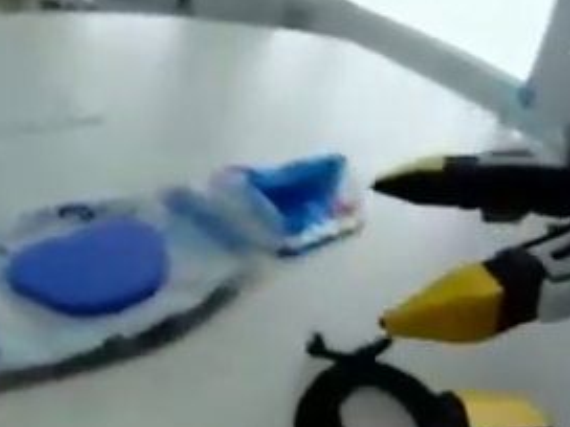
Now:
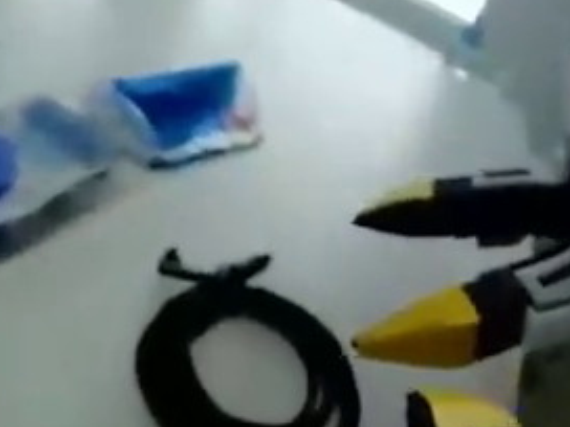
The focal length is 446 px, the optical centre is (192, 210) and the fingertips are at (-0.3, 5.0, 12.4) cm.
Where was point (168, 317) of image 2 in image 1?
[318, 390]
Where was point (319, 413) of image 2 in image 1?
out of view
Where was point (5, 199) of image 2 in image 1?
[167, 288]
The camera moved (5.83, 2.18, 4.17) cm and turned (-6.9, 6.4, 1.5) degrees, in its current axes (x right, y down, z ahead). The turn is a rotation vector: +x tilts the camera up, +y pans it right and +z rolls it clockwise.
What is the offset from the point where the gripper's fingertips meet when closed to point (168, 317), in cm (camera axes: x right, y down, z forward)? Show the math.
In image 1: (318, 390)
Lens distortion: too large to triangulate
Depth ≈ 20.3 cm
Right of the camera = (x - centre x) · depth / focal length = (168 - 192) · 20.3 / 446 = -1.1 cm
Down from the camera = (y - centre y) · depth / focal length = (317 - 210) · 20.3 / 446 = 4.9 cm
Offset = (right, down, depth) - fingertips = (-1.1, 4.9, 20.3) - (-0.3, 5.0, 12.4) = (-0.8, -0.1, 7.9) cm
Between the fingers? no
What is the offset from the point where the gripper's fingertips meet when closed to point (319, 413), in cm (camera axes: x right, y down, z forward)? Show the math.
In image 1: out of view, so can't triangulate
Depth ≈ 18.4 cm
Right of the camera ≈ 5.9 cm
Down from the camera ≈ 9.4 cm
Offset = (right, down, depth) - fingertips = (5.9, 9.4, 18.4) - (-0.3, 5.0, 12.4) = (6.2, 4.4, 6.0) cm
Between the fingers? no
